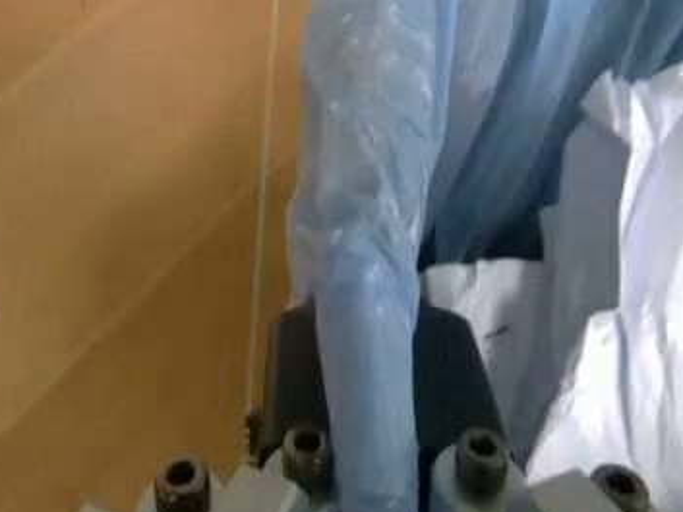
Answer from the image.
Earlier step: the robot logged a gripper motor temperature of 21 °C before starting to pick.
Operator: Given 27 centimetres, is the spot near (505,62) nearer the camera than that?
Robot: yes
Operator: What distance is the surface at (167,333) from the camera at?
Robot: 36.4 centimetres
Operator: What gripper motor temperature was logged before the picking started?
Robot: 21 °C
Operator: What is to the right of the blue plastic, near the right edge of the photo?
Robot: Crumpled white material
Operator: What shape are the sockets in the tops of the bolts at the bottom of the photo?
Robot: They look round, like dark holes in the bolt heads.
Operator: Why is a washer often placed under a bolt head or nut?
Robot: It spreads the clamping force over a wider area and helps protect the surface.
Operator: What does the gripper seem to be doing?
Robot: It seems to be picking up or holding a piece of thin, crinkly plastic.
